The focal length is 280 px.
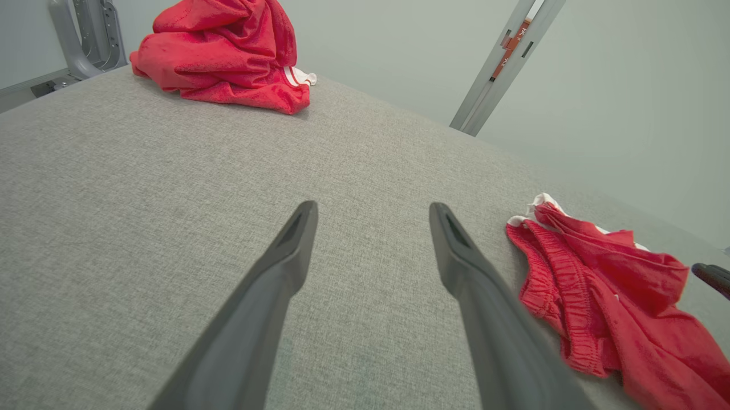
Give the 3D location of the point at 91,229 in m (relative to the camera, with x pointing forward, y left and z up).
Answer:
(0.166, 0.170, -0.022)

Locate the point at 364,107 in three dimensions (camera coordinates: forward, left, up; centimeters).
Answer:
(38.5, 0.0, 12.1)

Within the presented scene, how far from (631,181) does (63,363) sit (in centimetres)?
110.3

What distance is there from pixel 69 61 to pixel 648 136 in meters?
1.494

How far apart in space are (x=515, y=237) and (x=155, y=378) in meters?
0.276

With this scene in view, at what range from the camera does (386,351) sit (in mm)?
168

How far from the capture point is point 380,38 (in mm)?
672

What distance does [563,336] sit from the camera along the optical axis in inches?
7.71

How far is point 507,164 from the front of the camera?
0.397 meters

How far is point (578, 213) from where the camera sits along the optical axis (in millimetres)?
351

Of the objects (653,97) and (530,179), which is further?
(653,97)

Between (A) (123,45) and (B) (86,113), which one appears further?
(A) (123,45)

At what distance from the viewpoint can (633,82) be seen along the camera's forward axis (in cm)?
61.5

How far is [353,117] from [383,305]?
0.240 m

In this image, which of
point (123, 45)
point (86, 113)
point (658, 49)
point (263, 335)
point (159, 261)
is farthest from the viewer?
point (123, 45)

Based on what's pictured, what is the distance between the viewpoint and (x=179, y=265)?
167 mm

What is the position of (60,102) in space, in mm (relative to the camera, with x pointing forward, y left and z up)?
(240, 279, 85)

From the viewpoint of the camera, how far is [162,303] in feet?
0.499

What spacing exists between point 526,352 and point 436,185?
245 millimetres

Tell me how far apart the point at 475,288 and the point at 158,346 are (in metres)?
0.162

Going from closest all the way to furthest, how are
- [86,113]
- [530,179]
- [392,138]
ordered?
[86,113]
[392,138]
[530,179]

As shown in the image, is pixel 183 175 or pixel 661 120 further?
pixel 661 120

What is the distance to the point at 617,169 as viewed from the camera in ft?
2.436
